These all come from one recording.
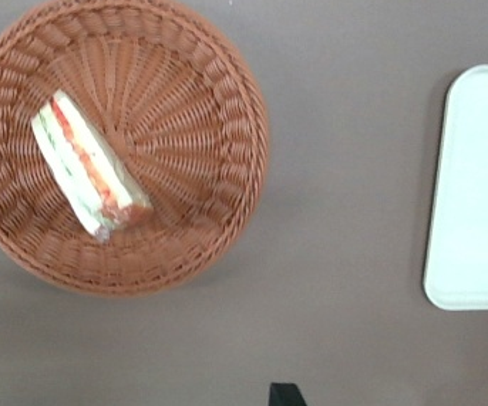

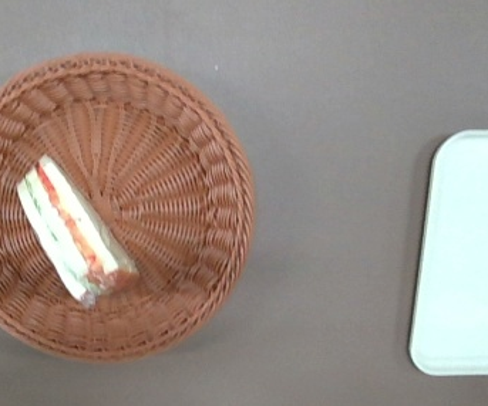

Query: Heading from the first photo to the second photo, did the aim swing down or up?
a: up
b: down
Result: a
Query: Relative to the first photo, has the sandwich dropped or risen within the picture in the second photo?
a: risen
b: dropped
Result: b
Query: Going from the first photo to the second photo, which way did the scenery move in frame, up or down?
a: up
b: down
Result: b
